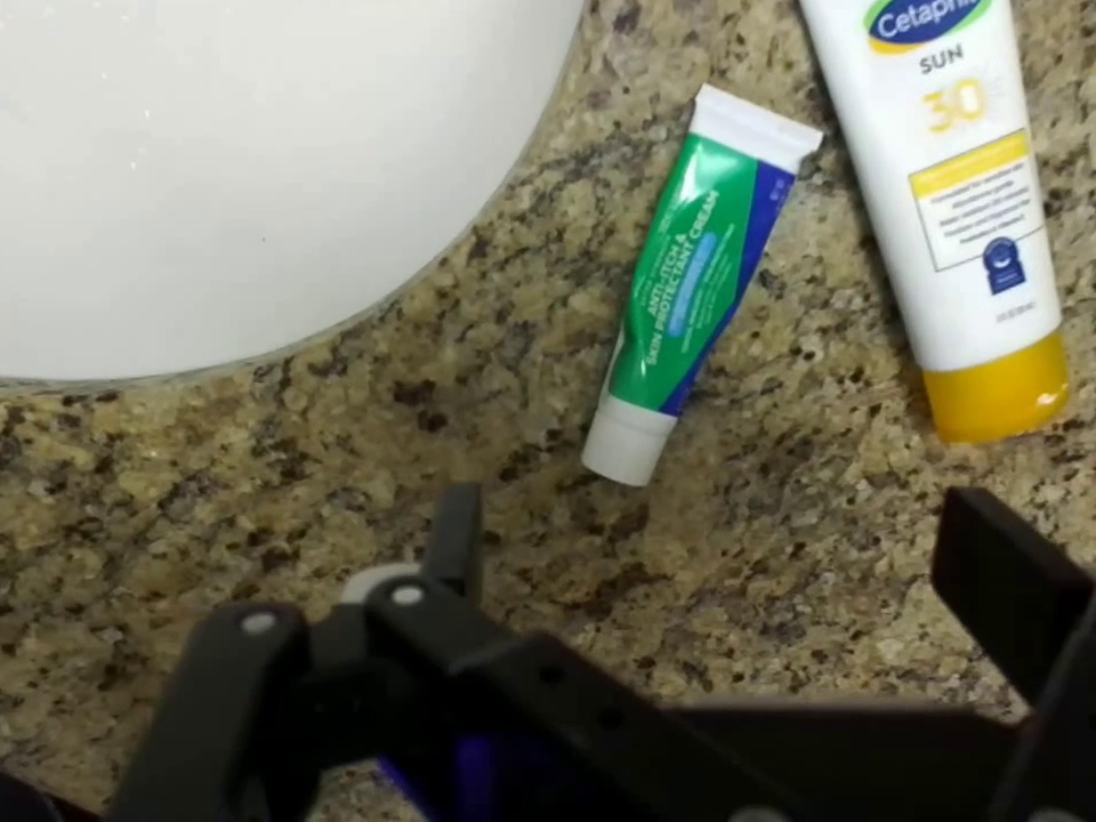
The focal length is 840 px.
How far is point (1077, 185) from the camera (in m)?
0.260
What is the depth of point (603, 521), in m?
0.287
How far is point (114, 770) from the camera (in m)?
0.298
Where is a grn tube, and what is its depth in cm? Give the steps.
Position in the image: (748, 146)
Edges: (609, 477), (763, 108)
Size in pixels = sqrt((763 - 609)**2 + (477 - 108)**2) = 400 px
True size ~ 11.4 cm
Depth = focal length * true size / size in pixels = 840 * 11.4 / 400 = 23.9 cm
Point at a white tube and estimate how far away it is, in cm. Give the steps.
Position in the image: (920, 55)
Edges: (875, 227), (1037, 176)
Size in pixels = sqrt((1037 - 875)**2 + (227 - 176)**2) = 170 px
True size ~ 4.6 cm
Depth = focal length * true size / size in pixels = 840 * 4.6 / 170 = 22.7 cm
